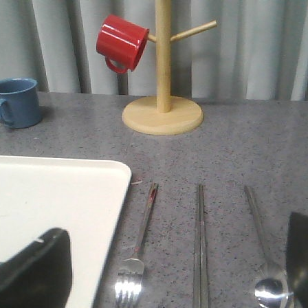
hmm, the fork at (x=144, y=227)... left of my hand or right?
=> left
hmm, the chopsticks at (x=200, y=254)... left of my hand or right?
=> right
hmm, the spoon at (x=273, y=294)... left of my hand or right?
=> right
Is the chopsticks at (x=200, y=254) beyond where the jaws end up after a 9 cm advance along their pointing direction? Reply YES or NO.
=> YES
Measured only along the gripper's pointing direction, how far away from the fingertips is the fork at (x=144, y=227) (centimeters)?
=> 23.2
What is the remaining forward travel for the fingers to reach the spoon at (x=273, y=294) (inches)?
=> 6.0
